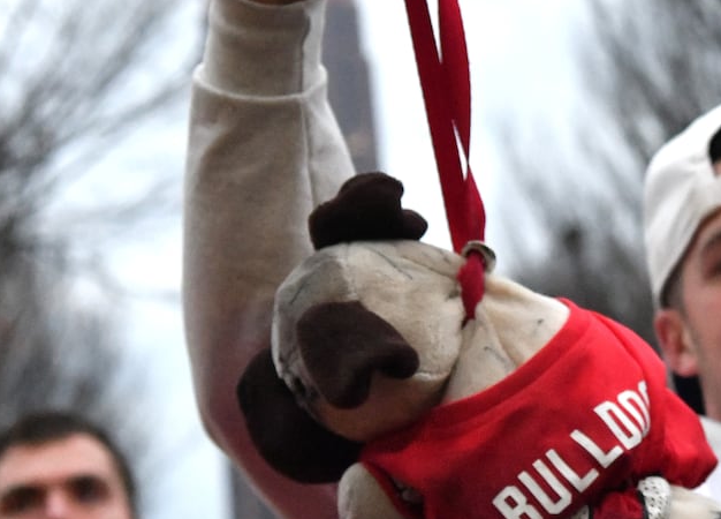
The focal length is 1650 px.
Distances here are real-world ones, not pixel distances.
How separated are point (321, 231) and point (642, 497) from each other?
46 cm

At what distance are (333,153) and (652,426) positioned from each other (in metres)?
0.74

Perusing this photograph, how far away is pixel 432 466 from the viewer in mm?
1729

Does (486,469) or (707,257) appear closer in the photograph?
(486,469)

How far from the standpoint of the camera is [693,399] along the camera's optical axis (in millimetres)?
3540

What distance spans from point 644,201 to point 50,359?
19301 mm

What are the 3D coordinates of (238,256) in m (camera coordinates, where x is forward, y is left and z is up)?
(2.34, 0.17, 0.00)

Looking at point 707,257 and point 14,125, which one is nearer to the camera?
point 707,257

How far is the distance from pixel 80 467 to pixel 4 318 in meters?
13.5

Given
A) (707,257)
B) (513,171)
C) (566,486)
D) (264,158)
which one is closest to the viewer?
(566,486)

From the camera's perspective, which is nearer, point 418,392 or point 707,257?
point 418,392

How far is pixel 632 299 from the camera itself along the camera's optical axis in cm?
1839

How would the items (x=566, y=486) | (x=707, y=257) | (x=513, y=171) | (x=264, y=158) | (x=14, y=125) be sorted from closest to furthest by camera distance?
(x=566, y=486) → (x=264, y=158) → (x=707, y=257) → (x=14, y=125) → (x=513, y=171)

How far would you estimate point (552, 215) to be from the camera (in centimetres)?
1958

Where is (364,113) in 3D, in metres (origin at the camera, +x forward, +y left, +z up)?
(20.44, -0.05, 1.81)

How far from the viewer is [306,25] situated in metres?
2.31

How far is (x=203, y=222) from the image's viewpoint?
237 centimetres

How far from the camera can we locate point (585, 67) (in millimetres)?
15320

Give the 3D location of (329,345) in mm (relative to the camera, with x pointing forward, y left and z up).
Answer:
(1732, 31, -89)

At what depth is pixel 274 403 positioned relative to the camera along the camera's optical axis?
1.88 meters

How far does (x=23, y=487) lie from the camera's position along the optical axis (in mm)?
4980

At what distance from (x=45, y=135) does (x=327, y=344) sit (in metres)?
9.11

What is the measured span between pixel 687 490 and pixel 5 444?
150 inches
